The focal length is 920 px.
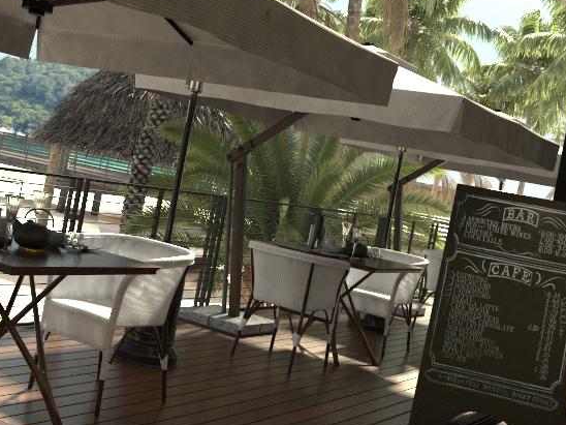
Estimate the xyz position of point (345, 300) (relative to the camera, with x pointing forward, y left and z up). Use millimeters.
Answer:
(7424, -493, -698)

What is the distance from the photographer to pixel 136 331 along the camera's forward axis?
543 centimetres

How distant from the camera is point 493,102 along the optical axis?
55701 mm

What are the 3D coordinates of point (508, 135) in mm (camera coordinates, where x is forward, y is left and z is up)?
(6087, -1464, 502)

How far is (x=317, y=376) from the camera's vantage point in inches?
239

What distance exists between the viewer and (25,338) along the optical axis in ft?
17.9

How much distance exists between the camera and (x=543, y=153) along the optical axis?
6.91 m

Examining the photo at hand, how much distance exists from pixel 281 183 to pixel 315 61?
969 centimetres

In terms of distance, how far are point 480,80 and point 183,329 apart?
175 feet

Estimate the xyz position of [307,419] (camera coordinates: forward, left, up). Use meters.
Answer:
(4.97, -0.12, -1.10)

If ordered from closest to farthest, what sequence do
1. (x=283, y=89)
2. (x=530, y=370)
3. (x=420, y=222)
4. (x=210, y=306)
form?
(x=283, y=89) → (x=530, y=370) → (x=210, y=306) → (x=420, y=222)

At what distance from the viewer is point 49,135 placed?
75.9 feet

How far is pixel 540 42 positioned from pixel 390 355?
41.6m

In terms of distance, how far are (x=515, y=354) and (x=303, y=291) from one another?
4.73ft

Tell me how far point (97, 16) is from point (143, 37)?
0.92ft

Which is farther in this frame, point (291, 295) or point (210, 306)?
point (210, 306)

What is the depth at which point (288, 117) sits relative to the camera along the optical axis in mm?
7087

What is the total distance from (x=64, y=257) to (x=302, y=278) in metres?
2.43

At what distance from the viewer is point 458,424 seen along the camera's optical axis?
5.42m

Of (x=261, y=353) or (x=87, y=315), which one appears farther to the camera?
(x=261, y=353)

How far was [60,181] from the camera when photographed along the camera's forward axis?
37692mm

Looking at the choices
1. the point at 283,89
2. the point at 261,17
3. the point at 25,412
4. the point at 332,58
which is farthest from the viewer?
the point at 283,89

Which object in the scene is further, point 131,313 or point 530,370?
point 530,370
